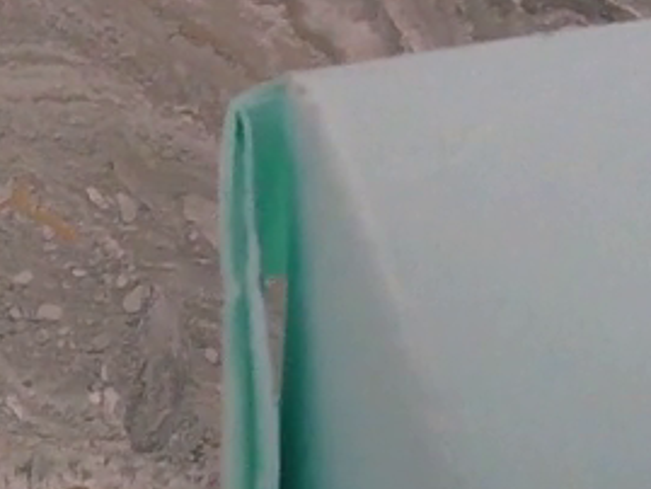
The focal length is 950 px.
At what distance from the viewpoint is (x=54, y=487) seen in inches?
6.43

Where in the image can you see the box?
[632, 347]

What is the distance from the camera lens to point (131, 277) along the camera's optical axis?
17.4 cm

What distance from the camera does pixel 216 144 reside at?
185 millimetres

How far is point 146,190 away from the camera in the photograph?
17.7 cm

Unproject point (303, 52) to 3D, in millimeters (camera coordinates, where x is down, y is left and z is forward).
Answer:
(-39, 5, 197)

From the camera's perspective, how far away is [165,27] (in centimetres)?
18.2

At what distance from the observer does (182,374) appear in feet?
0.581

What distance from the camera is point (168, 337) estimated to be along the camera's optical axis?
0.578 feet

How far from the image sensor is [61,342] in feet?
0.547

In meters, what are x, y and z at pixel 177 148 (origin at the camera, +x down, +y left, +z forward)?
(-0.018, 0.028, 0.181)
